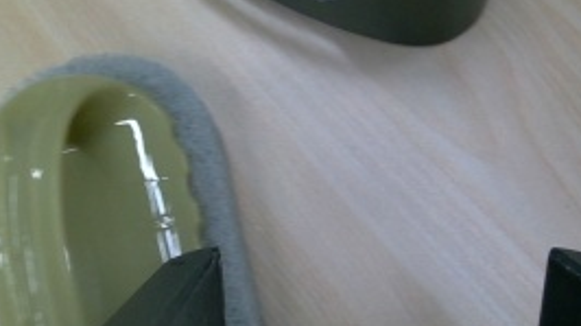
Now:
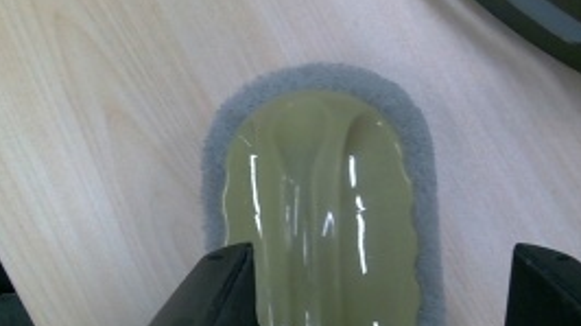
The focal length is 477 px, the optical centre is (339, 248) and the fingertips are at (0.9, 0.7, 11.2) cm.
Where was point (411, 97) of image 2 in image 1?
[179, 74]
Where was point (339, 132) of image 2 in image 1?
[66, 105]
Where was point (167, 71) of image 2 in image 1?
out of view
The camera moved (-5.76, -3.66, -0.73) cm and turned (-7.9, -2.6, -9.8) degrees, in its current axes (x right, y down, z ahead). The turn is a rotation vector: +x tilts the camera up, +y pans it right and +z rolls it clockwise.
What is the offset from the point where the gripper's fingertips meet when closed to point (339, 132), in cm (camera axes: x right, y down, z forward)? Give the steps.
Match in image 1: (66, 105)
Lens distortion: small
Without the rotation = (66, 105) rotated by (7.9, 2.6, 9.8) degrees = (114, -11)
Shift in x = 114 − 339 = -225 px
Pixels from centre = 114 − 339 = -225 px
Depth = (focal length × move right − pixels from centre × move ahead) / shift = (477 × (-5.76) − (-225) × (-0.73)) / (-225) = (-2747.52 − 164.25) / (-225) = -2911.77 / (-225) = 12.9 cm
Right of the camera = (x − centre x) × depth / focal length = (339 − 339) × 12.9 / 477 = 0.0 cm
Down from the camera = (y − centre y) × depth / focal length = (132 − 248) × 12.9 / 477 = -3.1 cm
From the fingertips = (right, down, depth) − fingertips = (0.0, -3.1, 12.9) − (0.9, 0.7, 11.2) = (-0.9, -3.8, 1.7) cm
Between the fingers? no
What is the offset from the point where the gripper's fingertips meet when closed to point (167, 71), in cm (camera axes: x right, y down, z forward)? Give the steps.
Match in image 1: out of view, so can't triangulate
Estimated depth ≈ 18.2 cm
Right of the camera = (x − centre x) × depth / focal length = (167 − 339) × 18.2 / 477 = -6.6 cm
Down from the camera = (y − centre y) × depth / focal length = (71 − 248) × 18.2 / 477 = -6.8 cm
From the fingertips = (right, down, depth) − fingertips = (-6.6, -6.8, 18.2) − (0.9, 0.7, 11.2) = (-7.5, -7.5, 7.0) cm
Between the fingers? no
